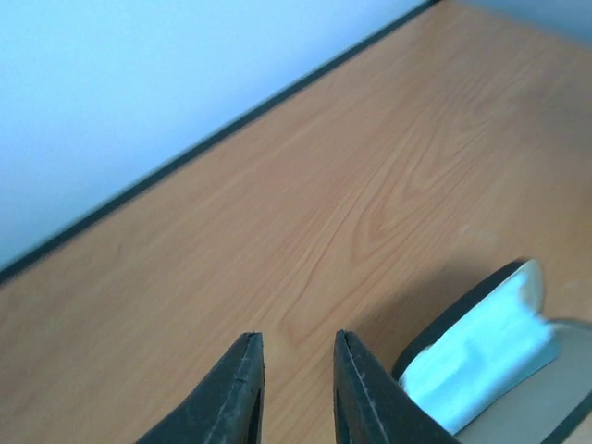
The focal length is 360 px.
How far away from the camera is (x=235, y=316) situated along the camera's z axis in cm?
28.7

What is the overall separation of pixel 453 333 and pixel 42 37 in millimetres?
349

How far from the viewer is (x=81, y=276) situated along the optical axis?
0.300 meters

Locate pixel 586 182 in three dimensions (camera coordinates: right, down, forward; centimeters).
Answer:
(33.0, -4.5, 40.1)

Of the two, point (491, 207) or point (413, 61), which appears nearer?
point (491, 207)

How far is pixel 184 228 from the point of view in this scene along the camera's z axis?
1.098 feet

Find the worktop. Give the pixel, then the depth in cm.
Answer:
(324, 185), 37.7 cm

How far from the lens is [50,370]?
25.5cm

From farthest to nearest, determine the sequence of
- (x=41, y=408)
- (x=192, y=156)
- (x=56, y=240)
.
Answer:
(x=192, y=156)
(x=56, y=240)
(x=41, y=408)

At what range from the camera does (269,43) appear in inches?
16.90

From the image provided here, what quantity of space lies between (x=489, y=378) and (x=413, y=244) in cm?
12.6

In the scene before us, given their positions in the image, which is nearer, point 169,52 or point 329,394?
point 329,394

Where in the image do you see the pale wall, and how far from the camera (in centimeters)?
(139, 83), 32.6 centimeters

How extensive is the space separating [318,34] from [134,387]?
468 millimetres

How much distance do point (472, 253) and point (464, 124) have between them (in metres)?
0.199

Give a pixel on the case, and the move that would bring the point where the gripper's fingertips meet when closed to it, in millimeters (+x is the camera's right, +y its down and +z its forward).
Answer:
[462,307], offset (116, 24, 154)

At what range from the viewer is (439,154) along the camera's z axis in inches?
16.36

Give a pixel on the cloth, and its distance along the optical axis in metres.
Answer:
(481, 347), 0.267 metres

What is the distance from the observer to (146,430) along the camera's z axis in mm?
237

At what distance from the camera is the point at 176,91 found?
36.3 centimetres

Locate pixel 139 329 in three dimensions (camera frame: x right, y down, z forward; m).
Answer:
(-0.118, 0.082, 0.276)
